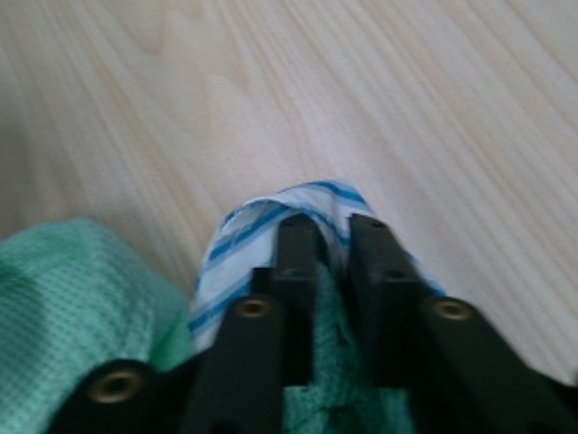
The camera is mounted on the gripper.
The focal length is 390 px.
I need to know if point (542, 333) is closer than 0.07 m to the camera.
no
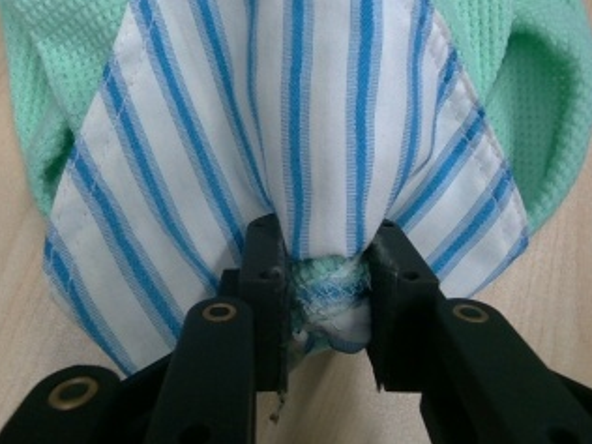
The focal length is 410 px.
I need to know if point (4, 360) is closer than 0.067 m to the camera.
no
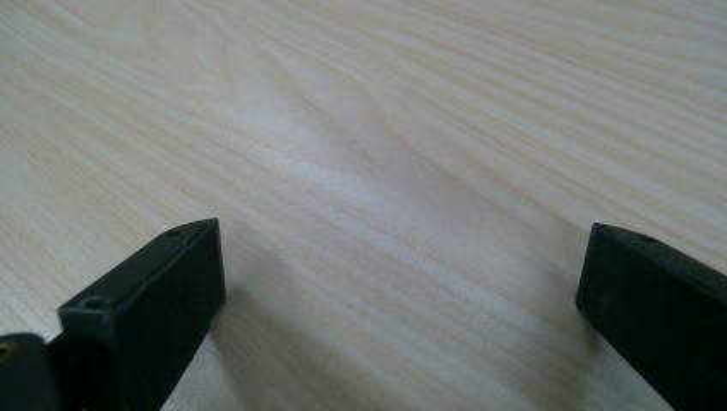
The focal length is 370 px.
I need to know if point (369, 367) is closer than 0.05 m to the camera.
no
